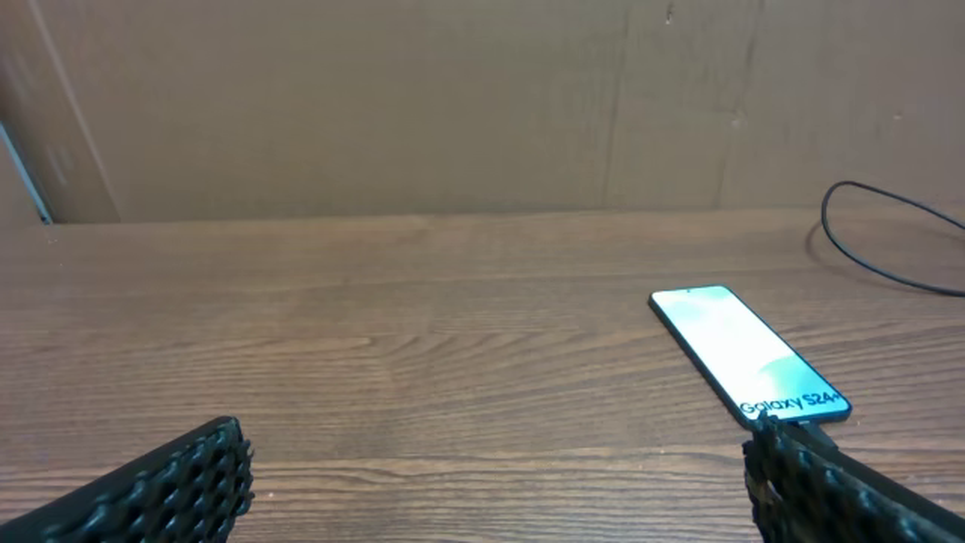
Give the lateral move that would center the gripper on the phone.
Answer:
195 millimetres right
The phone — how far ahead of the fingertips along the approach axis?
Answer:
211 millimetres
